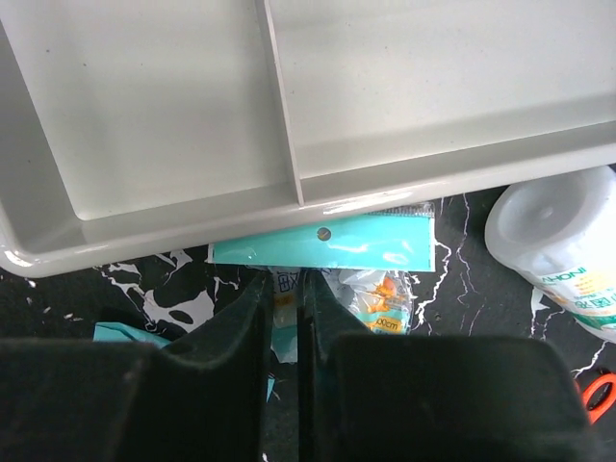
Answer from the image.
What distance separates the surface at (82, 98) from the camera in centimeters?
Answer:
12.3 cm
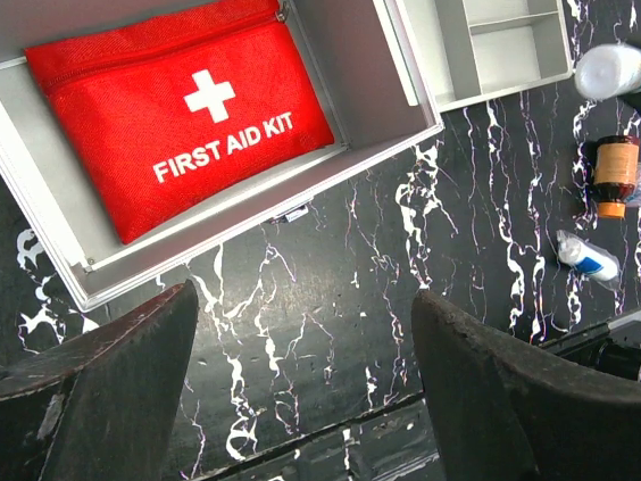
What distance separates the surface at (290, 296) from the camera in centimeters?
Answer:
39.1 cm
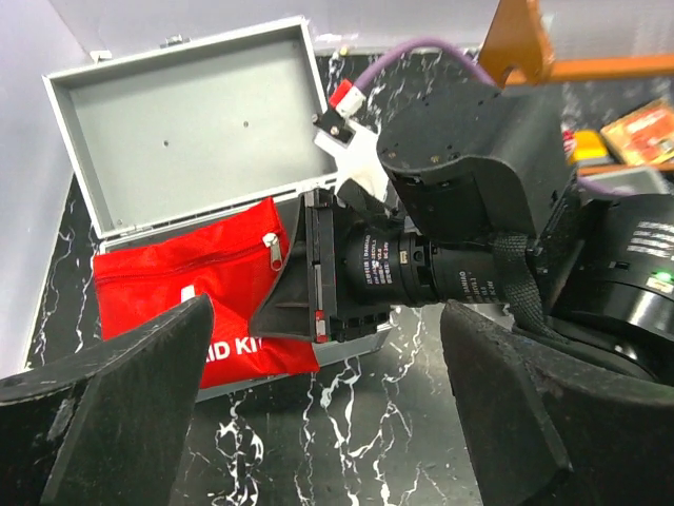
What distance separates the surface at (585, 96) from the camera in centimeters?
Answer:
60.3 cm
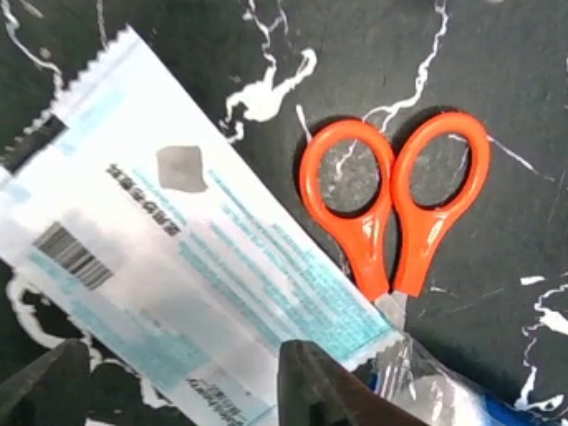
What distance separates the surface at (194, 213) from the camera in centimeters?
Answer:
15.6 cm
